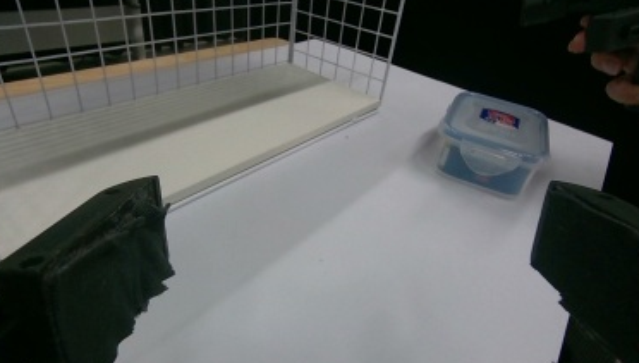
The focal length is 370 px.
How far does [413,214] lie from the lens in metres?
0.304

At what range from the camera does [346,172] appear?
342 mm

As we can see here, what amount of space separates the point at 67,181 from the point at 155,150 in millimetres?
68

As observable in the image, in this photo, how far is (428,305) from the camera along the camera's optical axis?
230 millimetres

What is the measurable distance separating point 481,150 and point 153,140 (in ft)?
0.928

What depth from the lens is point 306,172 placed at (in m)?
0.333

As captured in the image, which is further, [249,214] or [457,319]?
[249,214]

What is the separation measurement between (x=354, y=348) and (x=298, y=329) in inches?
1.27

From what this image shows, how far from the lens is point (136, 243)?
0.255ft

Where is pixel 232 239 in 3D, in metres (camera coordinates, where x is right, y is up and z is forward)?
(-0.059, -0.040, 0.254)

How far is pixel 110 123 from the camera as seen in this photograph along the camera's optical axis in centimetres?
33.1

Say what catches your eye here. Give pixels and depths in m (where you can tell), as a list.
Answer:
- box [493, 141]: 0.319 m
- wire shelf rack [208, 76]

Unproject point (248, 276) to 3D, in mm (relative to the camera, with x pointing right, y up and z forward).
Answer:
(-44, -59, 230)

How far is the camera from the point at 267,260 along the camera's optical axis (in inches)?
9.57

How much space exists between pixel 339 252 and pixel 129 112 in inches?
9.65

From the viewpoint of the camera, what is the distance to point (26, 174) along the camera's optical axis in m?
0.257

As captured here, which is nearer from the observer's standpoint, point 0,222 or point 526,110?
point 0,222

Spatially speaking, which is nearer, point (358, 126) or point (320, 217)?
point (320, 217)
